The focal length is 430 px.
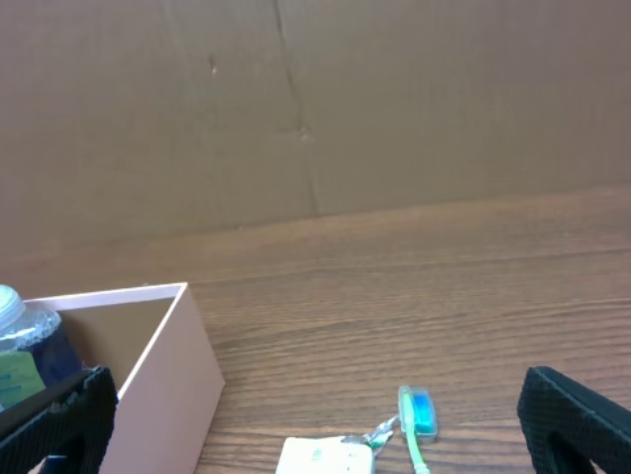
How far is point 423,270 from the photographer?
1.522 ft

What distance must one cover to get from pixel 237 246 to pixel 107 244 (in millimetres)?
256

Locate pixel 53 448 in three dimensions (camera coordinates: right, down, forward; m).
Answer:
(-0.047, 0.038, 0.075)

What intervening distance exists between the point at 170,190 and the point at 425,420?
510mm

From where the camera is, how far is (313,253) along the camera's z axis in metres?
0.547

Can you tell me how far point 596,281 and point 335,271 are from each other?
0.258m

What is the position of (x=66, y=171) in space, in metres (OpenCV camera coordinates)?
(-0.388, -0.102, 0.657)

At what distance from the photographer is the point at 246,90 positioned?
1.869ft

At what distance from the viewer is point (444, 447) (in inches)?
10.86

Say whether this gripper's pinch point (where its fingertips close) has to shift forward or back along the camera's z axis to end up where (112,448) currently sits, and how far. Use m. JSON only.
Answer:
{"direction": "forward", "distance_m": 0.110}

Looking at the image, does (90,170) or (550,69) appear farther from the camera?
(90,170)

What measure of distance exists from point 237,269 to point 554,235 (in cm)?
37.7

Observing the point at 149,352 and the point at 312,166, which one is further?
the point at 312,166

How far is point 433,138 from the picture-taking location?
0.572 m

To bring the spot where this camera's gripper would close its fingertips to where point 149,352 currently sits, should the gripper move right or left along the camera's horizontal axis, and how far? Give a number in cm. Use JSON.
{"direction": "left", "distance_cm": 9.7}

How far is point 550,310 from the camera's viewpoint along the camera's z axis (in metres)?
0.373

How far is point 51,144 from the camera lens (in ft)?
2.091

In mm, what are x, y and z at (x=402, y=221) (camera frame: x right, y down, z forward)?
(118, -21, 580)

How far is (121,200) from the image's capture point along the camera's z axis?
0.670m

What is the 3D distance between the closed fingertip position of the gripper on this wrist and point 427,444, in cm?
22.4

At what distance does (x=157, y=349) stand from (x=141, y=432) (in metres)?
0.047

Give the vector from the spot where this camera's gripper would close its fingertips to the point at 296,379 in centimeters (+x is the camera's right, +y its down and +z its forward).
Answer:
(-1.5, 8.4, 25.8)

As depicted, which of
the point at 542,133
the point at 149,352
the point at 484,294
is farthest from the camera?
the point at 542,133

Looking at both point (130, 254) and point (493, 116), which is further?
point (130, 254)

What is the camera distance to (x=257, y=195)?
2.101 ft

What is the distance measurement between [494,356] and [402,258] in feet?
0.579

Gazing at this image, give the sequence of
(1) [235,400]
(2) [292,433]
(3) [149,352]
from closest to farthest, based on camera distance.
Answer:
(3) [149,352], (2) [292,433], (1) [235,400]
